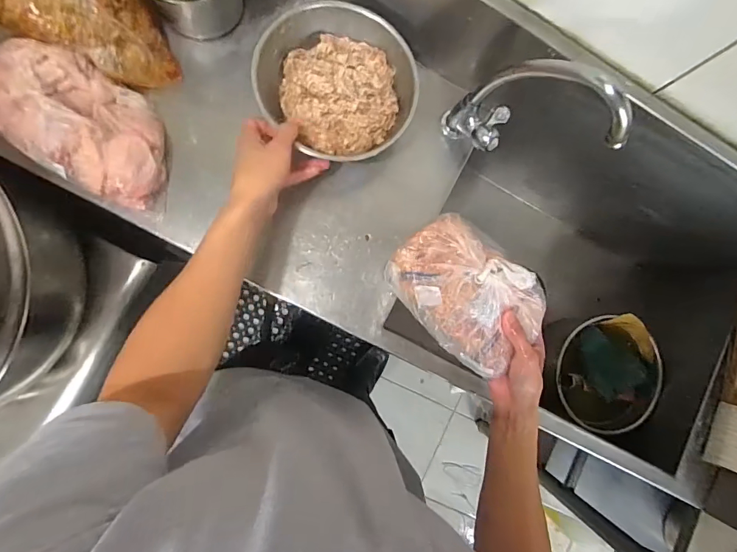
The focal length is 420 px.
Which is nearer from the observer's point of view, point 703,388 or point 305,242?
point 305,242

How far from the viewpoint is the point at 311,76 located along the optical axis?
1.640 ft

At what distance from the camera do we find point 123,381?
0.35 m

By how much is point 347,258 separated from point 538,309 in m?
0.25

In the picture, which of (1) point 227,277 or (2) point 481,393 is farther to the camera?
(2) point 481,393

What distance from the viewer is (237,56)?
55.8 cm

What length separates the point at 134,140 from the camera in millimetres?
495

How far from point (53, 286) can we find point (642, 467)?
0.88m

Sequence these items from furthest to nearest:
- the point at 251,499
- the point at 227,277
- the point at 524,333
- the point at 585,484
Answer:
the point at 585,484
the point at 524,333
the point at 227,277
the point at 251,499

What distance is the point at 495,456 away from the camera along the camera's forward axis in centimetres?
48.6

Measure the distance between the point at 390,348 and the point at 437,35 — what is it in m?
0.50

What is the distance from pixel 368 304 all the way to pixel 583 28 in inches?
16.16

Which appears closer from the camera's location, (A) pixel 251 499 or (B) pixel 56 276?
(A) pixel 251 499

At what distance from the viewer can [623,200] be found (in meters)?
0.71

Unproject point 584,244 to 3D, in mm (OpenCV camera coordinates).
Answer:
(429, -64, 798)

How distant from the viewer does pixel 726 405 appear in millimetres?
579

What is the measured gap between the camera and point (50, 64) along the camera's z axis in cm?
48.0

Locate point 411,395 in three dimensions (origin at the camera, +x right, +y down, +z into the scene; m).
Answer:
(0.153, 0.419, 1.453)

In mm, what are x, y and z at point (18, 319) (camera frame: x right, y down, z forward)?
(-379, 47, 477)

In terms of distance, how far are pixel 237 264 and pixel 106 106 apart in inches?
10.74

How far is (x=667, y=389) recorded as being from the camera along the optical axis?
2.208 ft

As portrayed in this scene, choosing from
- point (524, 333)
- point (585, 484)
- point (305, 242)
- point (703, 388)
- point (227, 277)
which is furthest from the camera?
point (585, 484)

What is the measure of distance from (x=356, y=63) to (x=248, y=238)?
0.27m
